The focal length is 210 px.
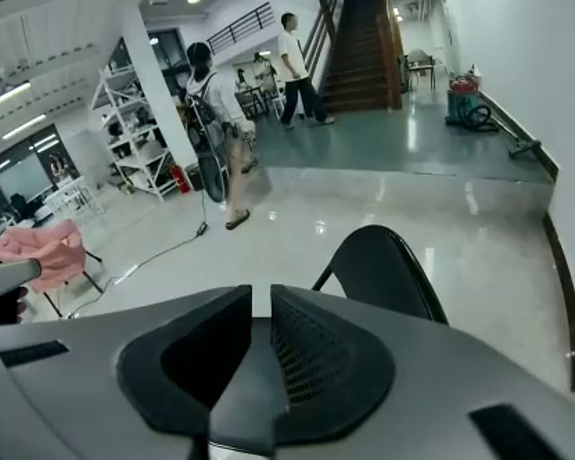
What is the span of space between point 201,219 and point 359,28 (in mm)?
5108

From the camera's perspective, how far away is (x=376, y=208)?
5.167 ft

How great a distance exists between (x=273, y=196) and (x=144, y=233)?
61.47 inches

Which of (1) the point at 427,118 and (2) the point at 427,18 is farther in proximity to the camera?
(2) the point at 427,18

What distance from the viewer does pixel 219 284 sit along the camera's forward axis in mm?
1374

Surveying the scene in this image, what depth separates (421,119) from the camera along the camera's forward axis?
1975 millimetres

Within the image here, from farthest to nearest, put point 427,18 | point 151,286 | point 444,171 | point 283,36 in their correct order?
point 427,18 → point 283,36 → point 151,286 → point 444,171

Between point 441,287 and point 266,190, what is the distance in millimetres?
1724

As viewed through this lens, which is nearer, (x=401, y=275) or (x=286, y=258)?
(x=401, y=275)

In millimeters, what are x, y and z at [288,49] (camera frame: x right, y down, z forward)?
(104, -2660, 2406)

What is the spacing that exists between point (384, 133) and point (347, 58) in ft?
8.529

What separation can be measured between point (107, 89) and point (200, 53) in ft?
5.205

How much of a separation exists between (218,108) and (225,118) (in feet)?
0.300

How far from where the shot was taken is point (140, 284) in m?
1.502

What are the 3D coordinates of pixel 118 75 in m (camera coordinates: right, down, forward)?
(-2.098, -1.839, 1.627)

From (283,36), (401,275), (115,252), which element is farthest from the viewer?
(283,36)

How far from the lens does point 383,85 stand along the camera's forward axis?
2.635 m

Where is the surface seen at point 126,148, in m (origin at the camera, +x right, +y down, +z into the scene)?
(-3.351, -1.563, 3.372)

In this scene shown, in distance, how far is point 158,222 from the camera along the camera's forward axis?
2.252 meters

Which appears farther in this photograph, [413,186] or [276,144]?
[276,144]

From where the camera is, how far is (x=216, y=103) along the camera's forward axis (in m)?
1.300

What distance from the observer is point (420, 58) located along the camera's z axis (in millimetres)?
2882

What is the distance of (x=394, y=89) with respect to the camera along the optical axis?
230.9cm
